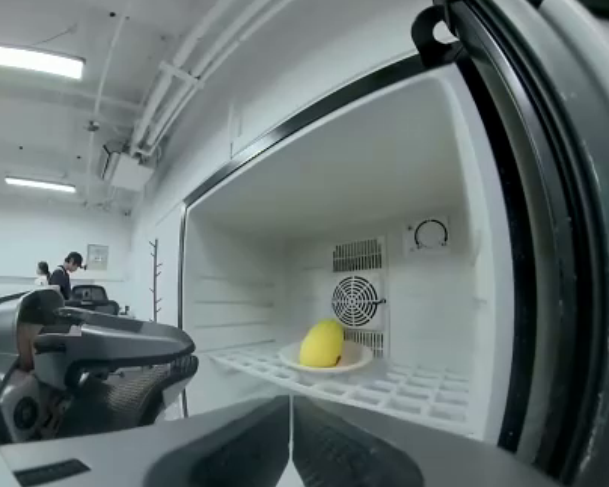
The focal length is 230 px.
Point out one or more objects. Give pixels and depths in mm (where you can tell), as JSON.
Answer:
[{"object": "white plate", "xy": [348, 364]}, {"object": "white wire shelf", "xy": [421, 386]}, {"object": "round fan grille", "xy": [351, 302], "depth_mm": 356}]

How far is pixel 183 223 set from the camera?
34.9 centimetres

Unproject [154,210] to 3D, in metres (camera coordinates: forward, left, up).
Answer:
(2.860, 2.073, 0.525)

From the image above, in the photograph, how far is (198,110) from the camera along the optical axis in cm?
228.1

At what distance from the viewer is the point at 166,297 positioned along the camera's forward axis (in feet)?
7.224

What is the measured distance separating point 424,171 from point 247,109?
1.777 meters

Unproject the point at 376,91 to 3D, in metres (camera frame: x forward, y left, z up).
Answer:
(0.157, -0.053, 0.115)

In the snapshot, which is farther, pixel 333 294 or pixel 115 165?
pixel 115 165

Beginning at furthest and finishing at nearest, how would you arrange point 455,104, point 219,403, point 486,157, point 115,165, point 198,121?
point 115,165
point 198,121
point 219,403
point 455,104
point 486,157

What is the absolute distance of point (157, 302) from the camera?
2377 millimetres

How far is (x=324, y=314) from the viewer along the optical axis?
0.394m

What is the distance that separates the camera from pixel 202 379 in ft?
1.001

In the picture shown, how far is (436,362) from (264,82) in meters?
1.927

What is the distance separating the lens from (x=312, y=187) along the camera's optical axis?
0.283m

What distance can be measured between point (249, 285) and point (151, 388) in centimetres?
29.6

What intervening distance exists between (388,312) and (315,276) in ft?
0.494

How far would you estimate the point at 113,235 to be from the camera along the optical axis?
12.231ft

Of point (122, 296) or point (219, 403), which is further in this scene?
point (122, 296)
